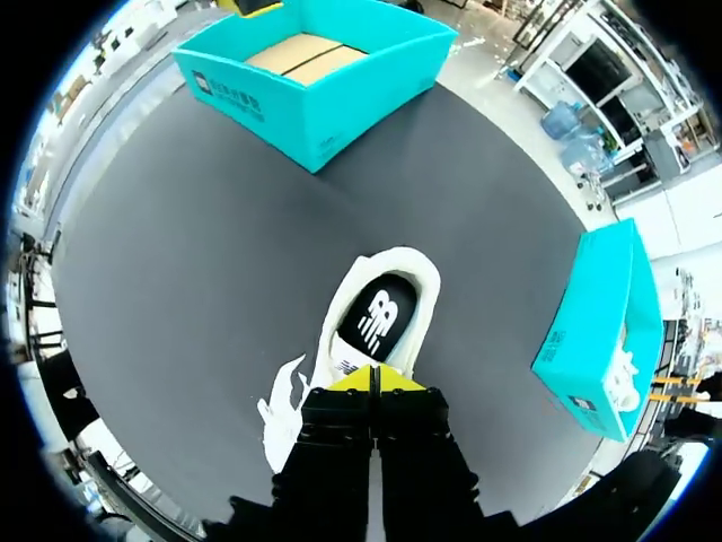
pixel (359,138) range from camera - 28.9cm.
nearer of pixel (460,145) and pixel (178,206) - Pixel (178,206).
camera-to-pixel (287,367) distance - 23.9cm.
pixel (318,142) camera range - 22.0cm.
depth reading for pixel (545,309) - 30.7cm.
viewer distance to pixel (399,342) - 21.6cm.
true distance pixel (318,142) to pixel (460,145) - 22.7cm.
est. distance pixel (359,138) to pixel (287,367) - 30.8cm.
